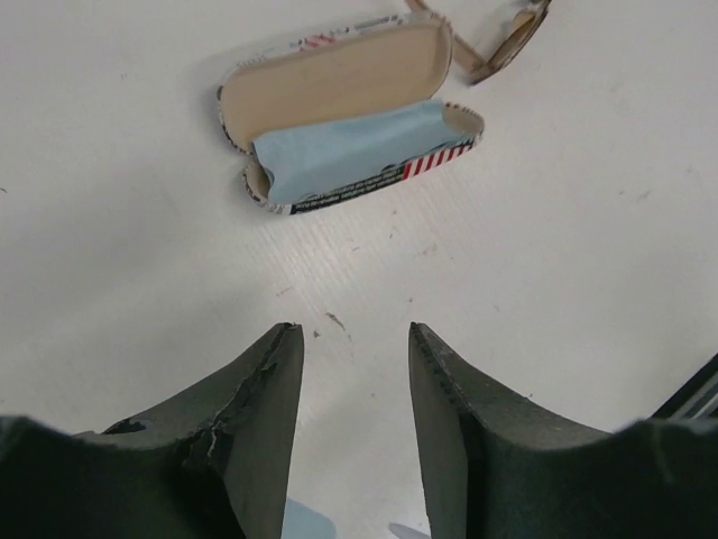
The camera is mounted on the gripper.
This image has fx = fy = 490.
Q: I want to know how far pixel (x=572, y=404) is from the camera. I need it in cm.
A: 39.3 cm
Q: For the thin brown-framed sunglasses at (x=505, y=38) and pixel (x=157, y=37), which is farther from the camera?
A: the thin brown-framed sunglasses at (x=505, y=38)
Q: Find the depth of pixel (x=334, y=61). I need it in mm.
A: 302 mm
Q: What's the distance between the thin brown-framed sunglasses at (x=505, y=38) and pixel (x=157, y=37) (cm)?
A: 24.9 cm
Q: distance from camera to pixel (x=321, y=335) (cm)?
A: 32.9 cm
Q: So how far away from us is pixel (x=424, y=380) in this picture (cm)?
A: 11.1 cm
